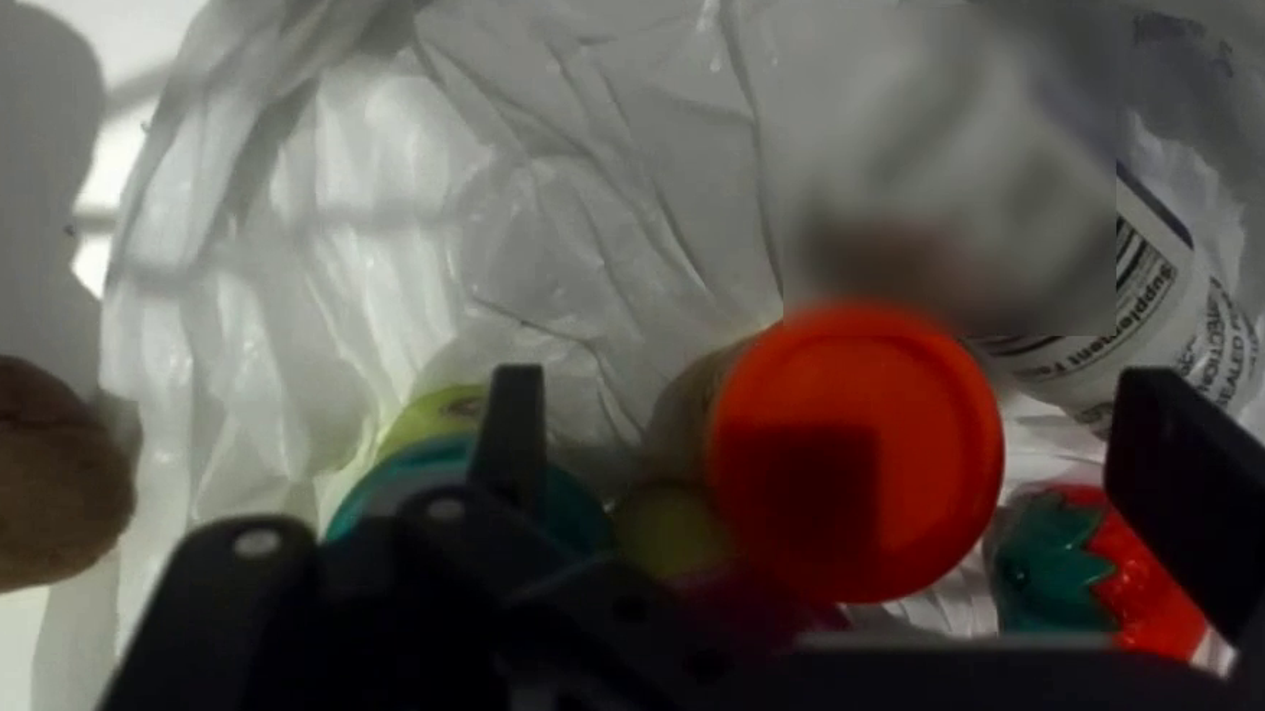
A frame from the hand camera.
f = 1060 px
Which side of the image, right or left, is farther from the red lid @ (854, 447)? -> left
Scrolling through this picture from its lower end, which of the red lid @ (854, 447) or the white bottle @ (977, 198) do you come across first? -> the red lid
Would it be wrong to say the white bottle @ (977, 198) is in the left half of the picture? -> yes
